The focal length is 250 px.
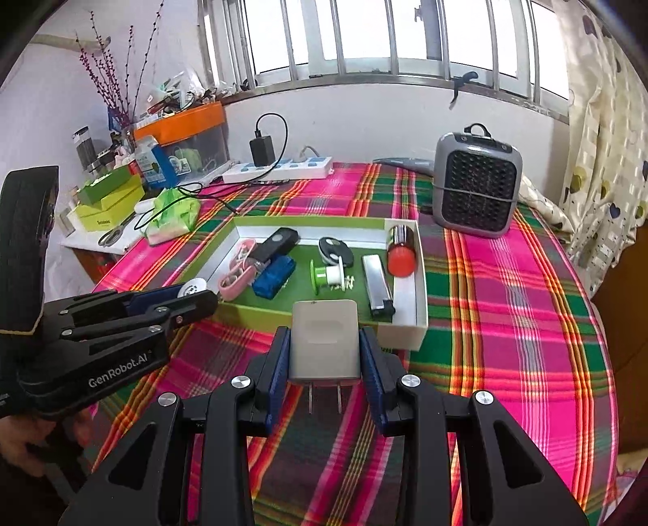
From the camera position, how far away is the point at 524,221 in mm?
314

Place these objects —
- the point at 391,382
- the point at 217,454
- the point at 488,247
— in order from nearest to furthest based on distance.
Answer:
1. the point at 217,454
2. the point at 391,382
3. the point at 488,247

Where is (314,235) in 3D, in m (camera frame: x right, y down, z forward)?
(-0.010, -0.045, 0.310)

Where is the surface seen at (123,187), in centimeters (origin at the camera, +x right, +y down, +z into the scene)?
(-52.8, -22.4, 47.8)

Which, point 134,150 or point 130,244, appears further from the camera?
point 134,150

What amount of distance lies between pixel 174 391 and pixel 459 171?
38.0 centimetres

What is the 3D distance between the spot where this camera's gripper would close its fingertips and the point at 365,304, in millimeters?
108

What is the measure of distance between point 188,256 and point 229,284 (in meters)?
0.130

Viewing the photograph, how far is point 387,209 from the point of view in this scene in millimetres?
347

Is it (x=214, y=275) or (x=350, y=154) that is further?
(x=350, y=154)

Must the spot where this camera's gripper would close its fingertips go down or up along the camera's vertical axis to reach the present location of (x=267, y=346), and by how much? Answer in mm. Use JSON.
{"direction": "down", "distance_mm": 29}

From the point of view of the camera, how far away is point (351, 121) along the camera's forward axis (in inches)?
22.81

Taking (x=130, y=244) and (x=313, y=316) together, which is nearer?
(x=313, y=316)

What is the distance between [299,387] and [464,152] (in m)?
0.295

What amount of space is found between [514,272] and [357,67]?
629 millimetres

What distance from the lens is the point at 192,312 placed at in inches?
5.49

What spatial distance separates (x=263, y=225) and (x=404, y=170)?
0.343 m

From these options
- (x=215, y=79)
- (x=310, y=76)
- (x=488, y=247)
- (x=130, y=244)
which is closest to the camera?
(x=488, y=247)

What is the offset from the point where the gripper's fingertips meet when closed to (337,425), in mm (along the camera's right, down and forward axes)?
(10, 73, 23)

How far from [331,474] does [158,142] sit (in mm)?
803

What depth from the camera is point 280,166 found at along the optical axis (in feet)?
1.636

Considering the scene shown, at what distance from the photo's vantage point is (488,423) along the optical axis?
51 millimetres

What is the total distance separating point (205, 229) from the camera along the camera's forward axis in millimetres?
378

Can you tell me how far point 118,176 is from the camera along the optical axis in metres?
0.447

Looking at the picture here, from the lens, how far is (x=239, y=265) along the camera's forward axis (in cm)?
26.7

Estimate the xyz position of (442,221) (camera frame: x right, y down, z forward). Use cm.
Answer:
(15.9, -6.6, 30.0)

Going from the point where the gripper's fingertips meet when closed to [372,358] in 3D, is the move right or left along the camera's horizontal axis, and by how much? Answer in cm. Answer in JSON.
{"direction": "right", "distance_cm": 1.8}
